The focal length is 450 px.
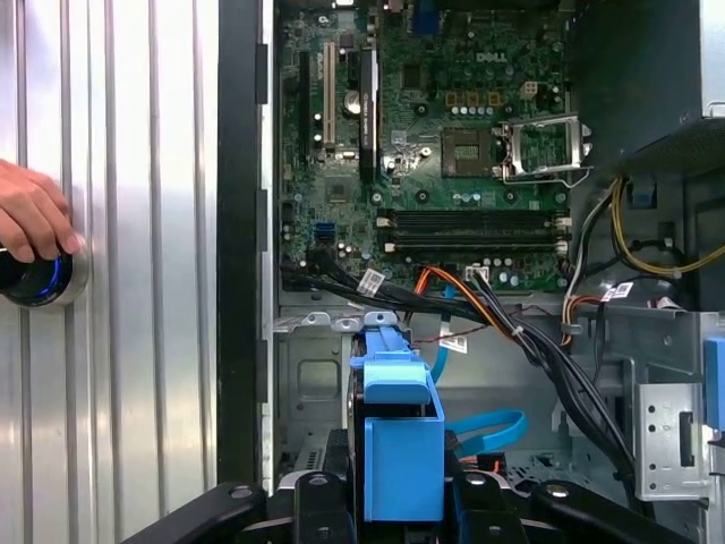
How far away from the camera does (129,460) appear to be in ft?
1.291

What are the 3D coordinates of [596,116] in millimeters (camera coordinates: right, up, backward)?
(186, 126, -349)

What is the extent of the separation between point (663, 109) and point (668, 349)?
0.478 feet

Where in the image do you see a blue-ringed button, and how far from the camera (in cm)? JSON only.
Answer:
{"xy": [35, 278], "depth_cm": 35.4}

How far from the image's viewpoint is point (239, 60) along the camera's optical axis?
22.5 cm

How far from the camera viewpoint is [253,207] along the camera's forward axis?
22.3 cm

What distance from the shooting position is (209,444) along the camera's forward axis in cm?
39.5

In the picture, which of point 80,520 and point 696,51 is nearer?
point 696,51

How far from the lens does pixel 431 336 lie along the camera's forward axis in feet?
1.115

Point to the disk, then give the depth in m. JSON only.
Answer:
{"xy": [399, 431], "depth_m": 0.112}

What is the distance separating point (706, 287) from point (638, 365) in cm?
13.7

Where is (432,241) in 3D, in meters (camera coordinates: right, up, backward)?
(0.059, 0.029, -0.368)

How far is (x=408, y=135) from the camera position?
383 mm

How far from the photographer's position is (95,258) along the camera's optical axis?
1.307 feet

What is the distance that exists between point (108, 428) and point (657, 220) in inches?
20.41

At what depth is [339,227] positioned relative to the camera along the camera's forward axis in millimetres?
379

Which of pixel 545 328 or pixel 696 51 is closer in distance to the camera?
pixel 696 51

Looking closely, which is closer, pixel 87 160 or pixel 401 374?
pixel 401 374

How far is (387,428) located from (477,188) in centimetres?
30.7
